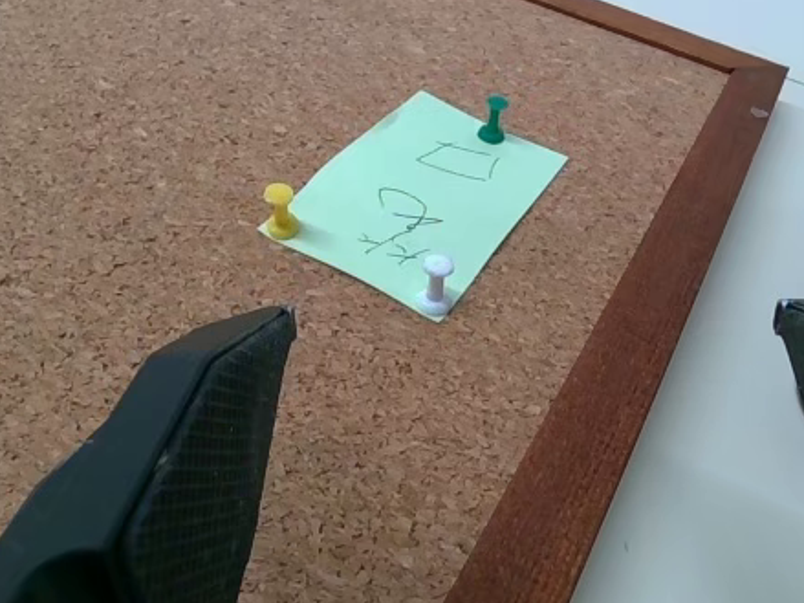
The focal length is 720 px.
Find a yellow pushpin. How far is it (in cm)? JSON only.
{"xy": [281, 226], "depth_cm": 17.2}
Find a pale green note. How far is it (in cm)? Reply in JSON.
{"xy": [414, 189], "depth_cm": 19.1}
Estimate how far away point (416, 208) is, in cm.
18.6
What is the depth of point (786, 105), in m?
0.276
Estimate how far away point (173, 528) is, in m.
0.064
